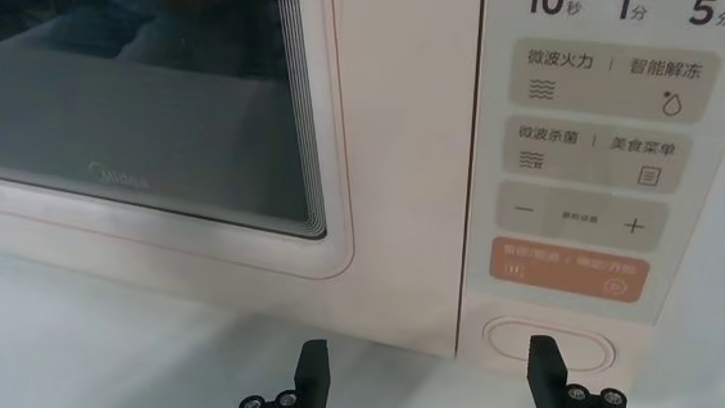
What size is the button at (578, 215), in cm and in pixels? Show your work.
Real size ≈ 5.7 cm
Edge pixels: (498, 203), (663, 228)
Size in pixels = √((663 − 498)² + (228 − 203)²) = 167 px
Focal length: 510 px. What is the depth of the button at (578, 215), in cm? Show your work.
Distance from the camera = focal length × real size ÷ size in pixels = 510 × 5.7 ÷ 167 = 17.4 cm
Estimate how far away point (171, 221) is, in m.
0.255
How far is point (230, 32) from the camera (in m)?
0.184
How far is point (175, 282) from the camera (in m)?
0.284
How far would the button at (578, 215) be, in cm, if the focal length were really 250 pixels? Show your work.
Distance from the camera = focal length × real size ÷ size in pixels = 250 × 5.7 ÷ 167 = 8.5 cm
